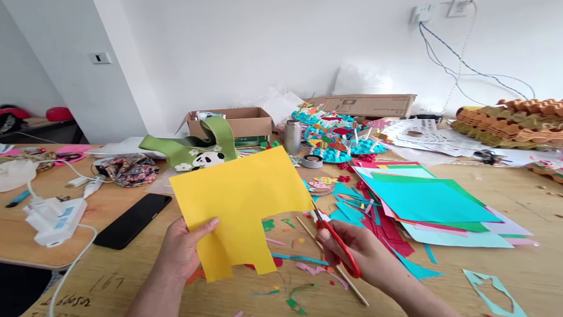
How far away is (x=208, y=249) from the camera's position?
0.324 metres

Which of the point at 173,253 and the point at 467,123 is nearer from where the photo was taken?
the point at 173,253

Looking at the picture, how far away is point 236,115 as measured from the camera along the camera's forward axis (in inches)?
34.06

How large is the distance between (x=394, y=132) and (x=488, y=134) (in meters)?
0.310

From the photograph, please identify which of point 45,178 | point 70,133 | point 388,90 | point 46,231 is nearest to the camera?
point 46,231

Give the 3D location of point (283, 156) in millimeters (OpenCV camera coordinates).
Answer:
(1, -6, 332)

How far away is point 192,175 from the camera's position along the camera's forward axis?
12.97 inches

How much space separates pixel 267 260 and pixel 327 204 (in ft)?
0.899

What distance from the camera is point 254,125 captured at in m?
0.714

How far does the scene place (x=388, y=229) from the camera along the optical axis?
474 mm

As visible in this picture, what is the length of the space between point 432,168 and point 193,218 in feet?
2.468

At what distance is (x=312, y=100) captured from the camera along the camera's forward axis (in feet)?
3.657

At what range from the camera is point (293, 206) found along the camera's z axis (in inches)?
12.88

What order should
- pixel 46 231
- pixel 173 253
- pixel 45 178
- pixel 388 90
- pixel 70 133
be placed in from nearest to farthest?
pixel 173 253 < pixel 46 231 < pixel 45 178 < pixel 388 90 < pixel 70 133

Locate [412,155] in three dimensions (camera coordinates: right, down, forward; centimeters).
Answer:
(47.5, -2.6, 79.6)

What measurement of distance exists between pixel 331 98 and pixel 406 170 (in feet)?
1.964

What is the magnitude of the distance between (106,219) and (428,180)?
2.832 feet

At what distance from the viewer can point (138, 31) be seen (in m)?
0.836

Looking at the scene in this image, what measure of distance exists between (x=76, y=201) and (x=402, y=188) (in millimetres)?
863

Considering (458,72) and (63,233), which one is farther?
(458,72)

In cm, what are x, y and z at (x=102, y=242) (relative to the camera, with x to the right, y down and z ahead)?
(-37.3, 23.0, 39.3)

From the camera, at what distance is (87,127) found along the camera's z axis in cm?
125.3

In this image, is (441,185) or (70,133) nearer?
(441,185)
